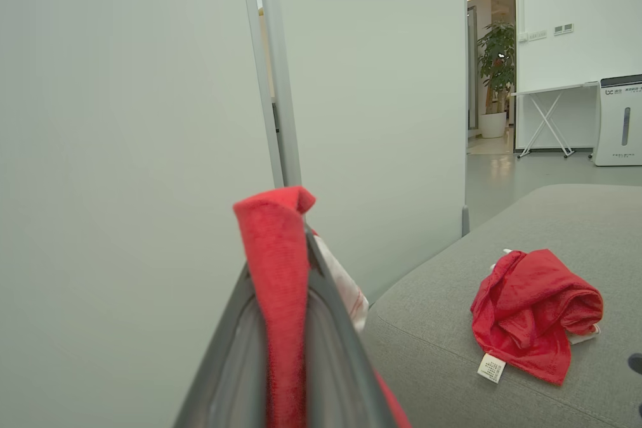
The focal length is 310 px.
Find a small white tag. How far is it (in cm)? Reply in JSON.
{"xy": [491, 368], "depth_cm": 38.1}
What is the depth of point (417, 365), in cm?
46.0
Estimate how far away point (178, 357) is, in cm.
60.9
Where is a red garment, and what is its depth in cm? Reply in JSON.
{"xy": [536, 304], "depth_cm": 39.3}
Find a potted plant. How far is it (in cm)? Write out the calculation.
Position in the image: (496, 59)
Edge pixels: (494, 137), (496, 22)
Apparent size = √((496 − 494)² + (137 − 22)²) = 115 px
Actual size ≈ 144.5 cm
Depth = focal length × actual size / apparent size = 310 × 144.5 / 115 = 389.5 cm
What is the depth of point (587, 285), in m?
0.35
